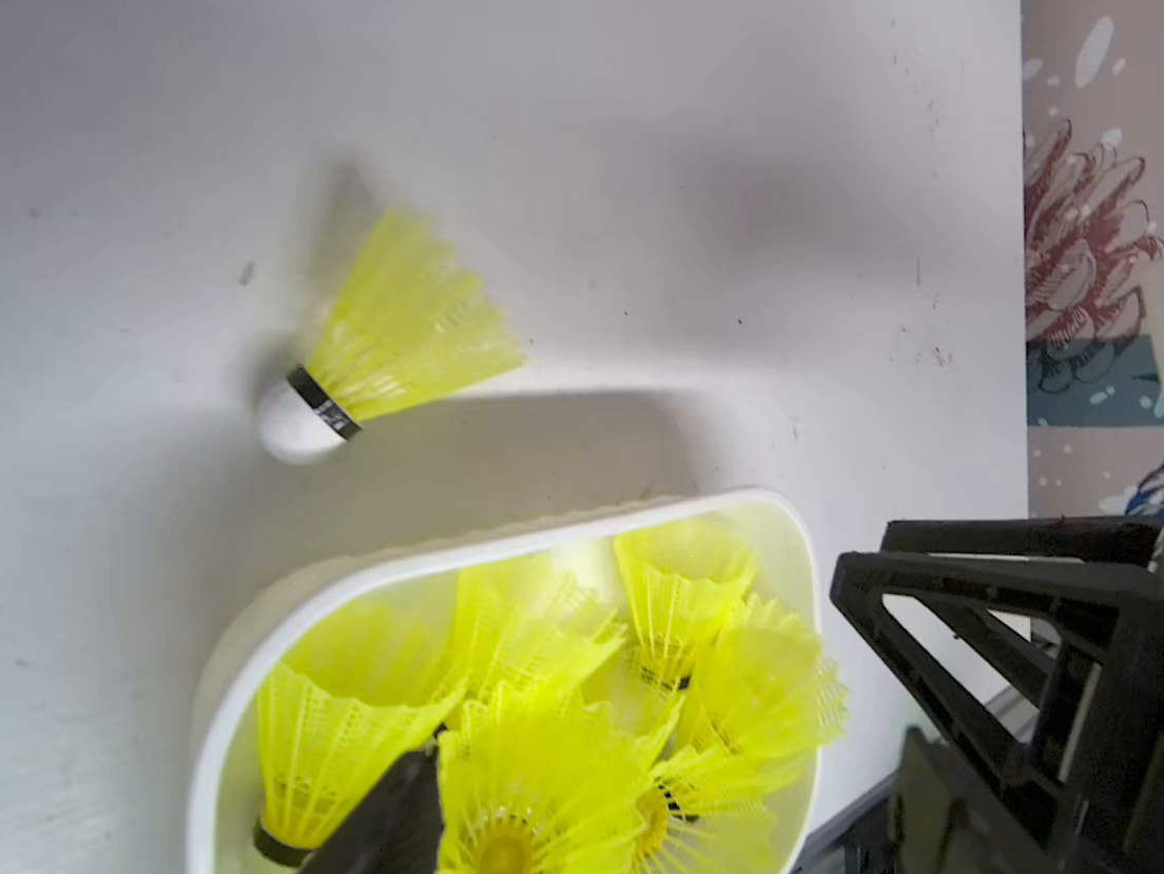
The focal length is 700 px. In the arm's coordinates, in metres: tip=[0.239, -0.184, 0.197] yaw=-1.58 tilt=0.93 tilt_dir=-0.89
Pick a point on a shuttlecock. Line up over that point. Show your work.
Shuttlecock: at (413, 336)
Where the gripper would land: (346, 617)
Gap right in the picture: about 0.028 m
Gap up in the picture: about 0.072 m
Picture right, in the arm's axes = (cos(yaw), sin(yaw)) = (cos(-1.58), sin(-1.58)) = (-0.009, -1.000)
Picture up, in the arm's axes = (-sin(yaw), cos(yaw)) = (1.000, -0.009)
Move = gap right * picture right + gap up * picture up = 0.028 * (-0.009, -1.000) + 0.072 * (1.000, -0.009) = (0.072, -0.029) m
Target = tip + move = (0.239, -0.184) + (0.072, -0.029) = (0.311, -0.213) m
Distance to move = sqrt(0.072^2 + (-0.029)^2) = 0.078 m
Lined up before moving (within 0.02 m)? 0.078 >= 0.02, so no
